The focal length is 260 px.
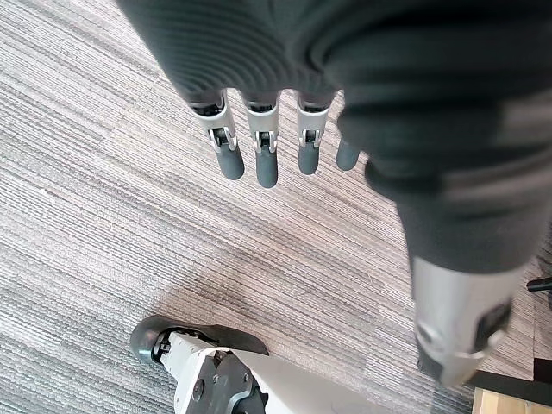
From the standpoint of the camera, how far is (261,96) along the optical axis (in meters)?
0.096

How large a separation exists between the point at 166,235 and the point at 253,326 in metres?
0.188

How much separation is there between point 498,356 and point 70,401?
0.711 meters

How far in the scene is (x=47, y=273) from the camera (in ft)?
1.126

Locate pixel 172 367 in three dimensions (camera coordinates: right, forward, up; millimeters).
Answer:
(-123, 289, -170)

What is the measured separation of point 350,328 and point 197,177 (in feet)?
1.167

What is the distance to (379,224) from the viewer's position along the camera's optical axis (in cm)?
50.2

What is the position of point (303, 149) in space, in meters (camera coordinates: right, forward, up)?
(0.013, 0.169, 0.042)

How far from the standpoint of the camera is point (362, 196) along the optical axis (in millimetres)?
509

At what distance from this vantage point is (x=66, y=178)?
0.374 metres

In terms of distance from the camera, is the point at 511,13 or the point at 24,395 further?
the point at 24,395

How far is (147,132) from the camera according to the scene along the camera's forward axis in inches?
16.49

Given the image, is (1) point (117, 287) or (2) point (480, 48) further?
(1) point (117, 287)

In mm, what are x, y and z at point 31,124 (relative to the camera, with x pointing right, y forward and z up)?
(-367, 377, 130)

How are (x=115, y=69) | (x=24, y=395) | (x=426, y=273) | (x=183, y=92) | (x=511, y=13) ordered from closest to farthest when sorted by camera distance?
(x=511, y=13)
(x=426, y=273)
(x=183, y=92)
(x=24, y=395)
(x=115, y=69)

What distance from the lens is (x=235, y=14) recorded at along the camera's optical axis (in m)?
0.056

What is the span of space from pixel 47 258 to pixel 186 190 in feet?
0.656

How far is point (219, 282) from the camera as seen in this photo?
15.55 inches

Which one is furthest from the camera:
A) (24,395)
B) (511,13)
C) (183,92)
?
(24,395)

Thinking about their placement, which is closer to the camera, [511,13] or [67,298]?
[511,13]

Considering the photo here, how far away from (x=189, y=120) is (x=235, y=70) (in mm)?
415

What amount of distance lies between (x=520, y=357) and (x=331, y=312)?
42.8 cm

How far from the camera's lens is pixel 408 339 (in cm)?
46.0
